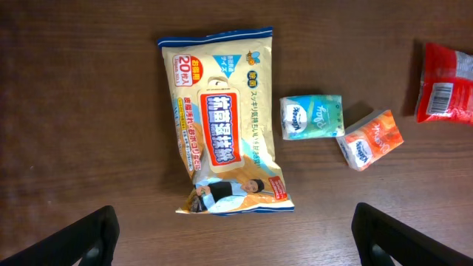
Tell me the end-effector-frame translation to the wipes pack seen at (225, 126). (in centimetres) You'd move 1.3 cm to the left, 4.5 cm down and 18.6 cm forward.
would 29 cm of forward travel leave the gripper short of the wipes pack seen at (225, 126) no
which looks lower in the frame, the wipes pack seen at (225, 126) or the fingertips The fingertips are lower in the frame.
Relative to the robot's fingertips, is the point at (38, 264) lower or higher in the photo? In the photo, the point at (38, 264) appears lower than the robot's fingertips.
